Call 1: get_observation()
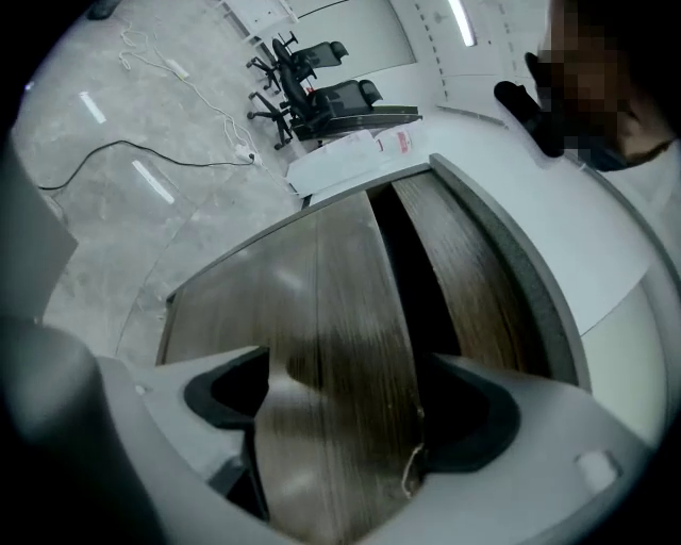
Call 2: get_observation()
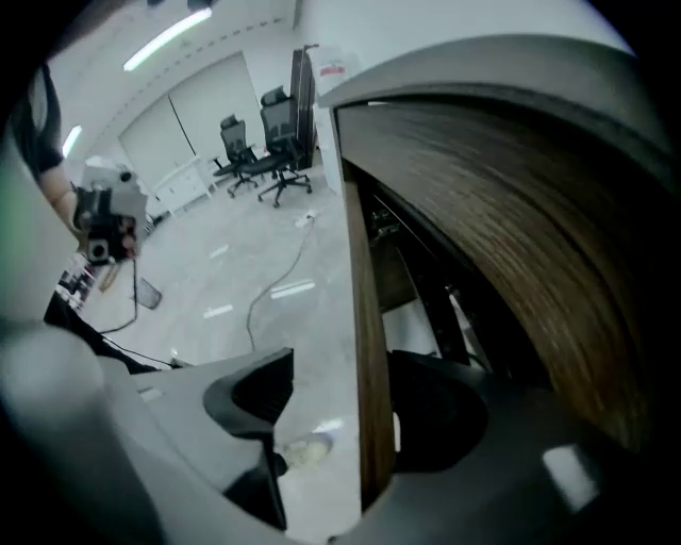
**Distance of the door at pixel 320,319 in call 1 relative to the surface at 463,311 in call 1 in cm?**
9.1 cm.

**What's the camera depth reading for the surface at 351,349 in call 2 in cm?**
66.3 cm.

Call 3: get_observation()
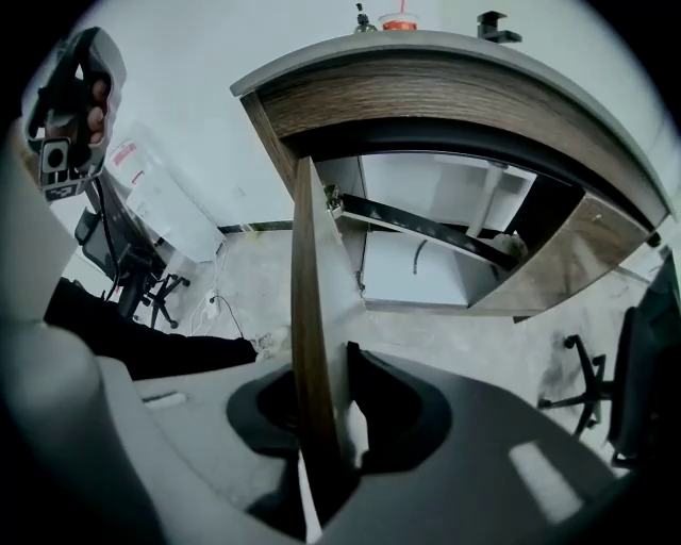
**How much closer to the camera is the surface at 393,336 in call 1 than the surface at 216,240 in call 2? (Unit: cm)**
123.2 cm.

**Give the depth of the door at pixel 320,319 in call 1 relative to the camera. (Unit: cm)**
11.1 cm.

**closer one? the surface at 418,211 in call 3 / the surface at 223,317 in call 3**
The surface at 418,211 in call 3.

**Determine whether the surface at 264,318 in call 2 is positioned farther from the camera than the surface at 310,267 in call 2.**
No.

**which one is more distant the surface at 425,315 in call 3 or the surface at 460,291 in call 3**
The surface at 425,315 in call 3.

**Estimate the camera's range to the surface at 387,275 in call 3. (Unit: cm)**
54.7 cm.

